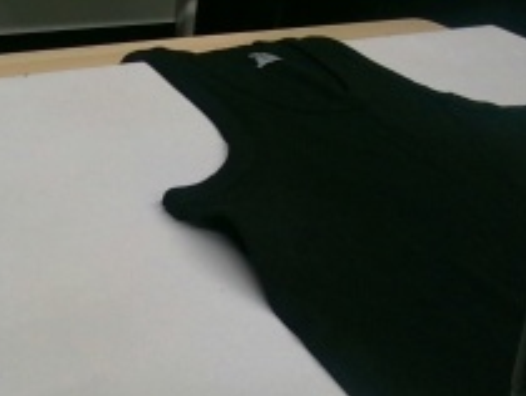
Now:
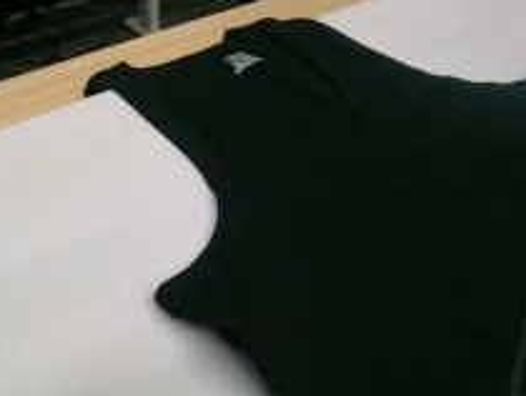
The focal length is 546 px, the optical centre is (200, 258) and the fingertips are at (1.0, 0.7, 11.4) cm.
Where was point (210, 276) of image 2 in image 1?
[215, 193]
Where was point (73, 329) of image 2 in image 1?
[83, 215]
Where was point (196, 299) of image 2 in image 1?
[200, 205]
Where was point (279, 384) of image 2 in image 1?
[267, 275]
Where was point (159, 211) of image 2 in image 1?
[174, 146]
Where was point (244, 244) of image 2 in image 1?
[249, 177]
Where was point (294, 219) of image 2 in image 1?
[297, 167]
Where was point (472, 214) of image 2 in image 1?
[461, 188]
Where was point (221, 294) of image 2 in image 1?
[224, 206]
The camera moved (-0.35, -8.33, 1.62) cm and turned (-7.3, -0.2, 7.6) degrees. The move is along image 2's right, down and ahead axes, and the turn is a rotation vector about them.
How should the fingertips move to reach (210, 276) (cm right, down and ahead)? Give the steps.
Match in image 1: (215, 193)
Lens distortion: small
Corrected for the turn = (215, 193) rotated by (7.3, 0.2, -7.6) degrees = (204, 120)
Disparity in y = 120 - 276 = -156 px
Pixels from centre = 120 - 258 = -138 px
Depth = (focal length * move down - pixels from centre * move ahead) / disparity = (546 * (-8.33) - (-138) * 1.62) / (-156) = (-4548.18 - (-223.56)) / (-156) = -4324.62 / (-156) = 27.7 cm
Right of the camera = (x - centre x) * depth / focal length = (210 - 200) * 27.7 / 546 = 0.5 cm
Down from the camera = (y - centre y) * depth / focal length = (276 - 258) * 27.7 / 546 = 0.9 cm
From the fingertips = (right, down, depth) - fingertips = (0.5, 0.9, 27.7) - (1.0, 0.7, 11.4) = (-0.5, 0.2, 16.3) cm
Between the fingers? no
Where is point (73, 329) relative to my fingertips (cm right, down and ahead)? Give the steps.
Match in image 1: (83, 215)
Lens distortion: small
Corrected for the turn = (83, 215) rotated by (7.3, 0.2, -7.6) degrees = (74, 160)
Disparity in y = 160 - 329 = -169 px
Pixels from centre = 160 - 258 = -98 px
Depth = (focal length * move down - pixels from centre * move ahead) / disparity = (546 * (-8.33) - (-98) * 1.62) / (-169) = (-4548.18 - (-158.76)) / (-169) = -4389.42 / (-169) = 26.0 cm
Right of the camera = (x - centre x) * depth / focal length = (73 - 200) * 26.0 / 546 = -6.0 cm
Down from the camera = (y - centre y) * depth / focal length = (329 - 258) * 26.0 / 546 = 3.4 cm
From the fingertips = (right, down, depth) - fingertips = (-6.0, 3.4, 26.0) - (1.0, 0.7, 11.4) = (-7.0, 2.7, 14.6) cm
Between the fingers? no
